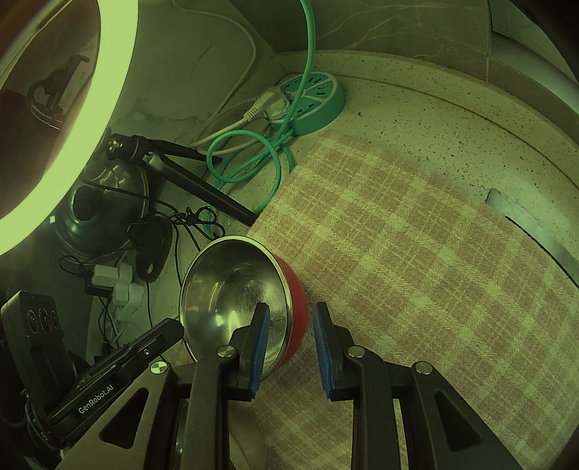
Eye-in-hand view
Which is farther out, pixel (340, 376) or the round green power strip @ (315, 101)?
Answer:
The round green power strip @ (315, 101).
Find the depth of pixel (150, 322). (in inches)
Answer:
13.3 inches.
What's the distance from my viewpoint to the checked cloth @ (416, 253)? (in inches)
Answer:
5.8 inches.
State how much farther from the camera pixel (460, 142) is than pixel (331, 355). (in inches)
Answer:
3.6 inches.
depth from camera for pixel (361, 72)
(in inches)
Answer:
9.2 inches.
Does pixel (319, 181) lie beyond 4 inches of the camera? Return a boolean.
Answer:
True
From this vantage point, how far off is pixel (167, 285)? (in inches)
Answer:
13.6 inches.
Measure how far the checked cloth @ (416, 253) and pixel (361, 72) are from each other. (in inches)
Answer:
10.8 inches.
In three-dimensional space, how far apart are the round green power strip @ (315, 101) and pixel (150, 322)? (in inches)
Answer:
17.6 inches.
